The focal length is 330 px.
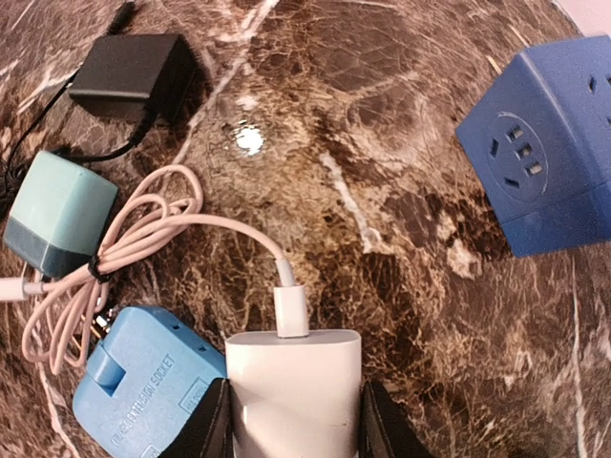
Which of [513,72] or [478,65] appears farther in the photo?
[478,65]

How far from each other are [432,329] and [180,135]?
0.129m

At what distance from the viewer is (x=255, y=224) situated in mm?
123

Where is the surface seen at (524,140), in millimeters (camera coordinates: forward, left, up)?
(82, -71, 28)

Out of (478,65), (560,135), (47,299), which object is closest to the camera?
(560,135)

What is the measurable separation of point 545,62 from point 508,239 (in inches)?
2.74

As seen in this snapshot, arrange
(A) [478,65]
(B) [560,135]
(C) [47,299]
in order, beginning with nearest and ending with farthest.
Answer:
1. (B) [560,135]
2. (C) [47,299]
3. (A) [478,65]

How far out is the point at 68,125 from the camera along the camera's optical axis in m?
0.138

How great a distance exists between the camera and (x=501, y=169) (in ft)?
0.327

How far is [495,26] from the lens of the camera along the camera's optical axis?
133 mm

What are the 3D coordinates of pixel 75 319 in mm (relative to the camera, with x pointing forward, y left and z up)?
(105, 86, -35)

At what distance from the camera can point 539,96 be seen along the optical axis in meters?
0.068

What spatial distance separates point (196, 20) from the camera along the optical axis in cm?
14.3

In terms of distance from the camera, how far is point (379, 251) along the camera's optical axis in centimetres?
11.9

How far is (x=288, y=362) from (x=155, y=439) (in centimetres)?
6.4

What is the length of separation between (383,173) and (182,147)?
0.083m

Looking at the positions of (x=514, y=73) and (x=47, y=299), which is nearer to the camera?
(x=514, y=73)

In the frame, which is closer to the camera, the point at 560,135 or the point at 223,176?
the point at 560,135

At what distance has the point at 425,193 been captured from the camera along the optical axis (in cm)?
12.1

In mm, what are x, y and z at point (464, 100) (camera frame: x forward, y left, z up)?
(126, -76, 58)

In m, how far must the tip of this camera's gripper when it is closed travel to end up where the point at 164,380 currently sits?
0.046

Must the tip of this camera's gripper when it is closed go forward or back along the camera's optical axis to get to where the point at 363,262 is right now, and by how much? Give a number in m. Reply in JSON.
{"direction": "forward", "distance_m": 0.025}

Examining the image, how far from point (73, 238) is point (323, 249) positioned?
0.314 ft

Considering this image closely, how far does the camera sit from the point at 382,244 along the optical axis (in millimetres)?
119

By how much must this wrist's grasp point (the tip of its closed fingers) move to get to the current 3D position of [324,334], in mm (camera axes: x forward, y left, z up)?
(2, -8, 20)

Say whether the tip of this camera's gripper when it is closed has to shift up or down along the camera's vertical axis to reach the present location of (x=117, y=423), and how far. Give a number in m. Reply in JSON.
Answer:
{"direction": "down", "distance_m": 0.020}

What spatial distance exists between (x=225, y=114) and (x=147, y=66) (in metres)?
0.040
